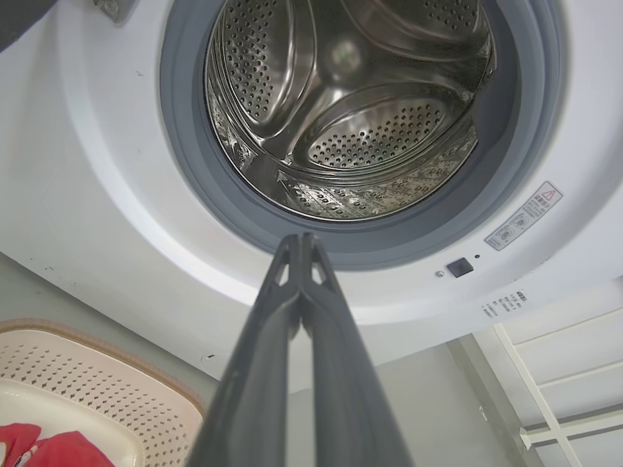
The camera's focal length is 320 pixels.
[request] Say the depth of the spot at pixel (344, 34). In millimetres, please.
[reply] 558mm
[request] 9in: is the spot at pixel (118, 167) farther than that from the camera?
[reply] yes
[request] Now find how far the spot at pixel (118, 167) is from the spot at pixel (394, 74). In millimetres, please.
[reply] 507mm
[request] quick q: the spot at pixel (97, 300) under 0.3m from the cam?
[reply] no
